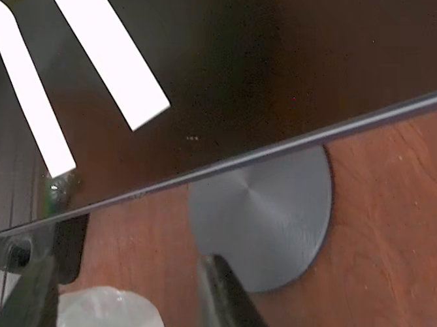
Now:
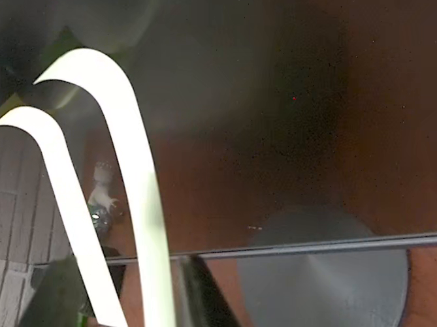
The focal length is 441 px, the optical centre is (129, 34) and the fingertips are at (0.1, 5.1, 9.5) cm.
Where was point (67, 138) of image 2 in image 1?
[22, 31]
